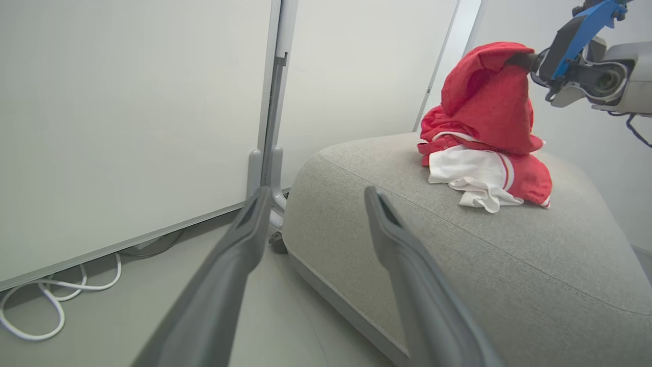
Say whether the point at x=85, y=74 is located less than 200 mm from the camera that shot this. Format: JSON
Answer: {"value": false}
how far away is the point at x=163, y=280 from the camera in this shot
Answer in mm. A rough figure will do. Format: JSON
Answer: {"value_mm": 537}
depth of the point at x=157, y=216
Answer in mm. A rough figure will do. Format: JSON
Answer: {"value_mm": 549}
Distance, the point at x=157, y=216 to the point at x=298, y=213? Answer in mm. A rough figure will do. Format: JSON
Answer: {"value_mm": 329}
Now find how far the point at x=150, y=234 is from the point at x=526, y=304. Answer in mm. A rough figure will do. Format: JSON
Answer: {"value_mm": 685}
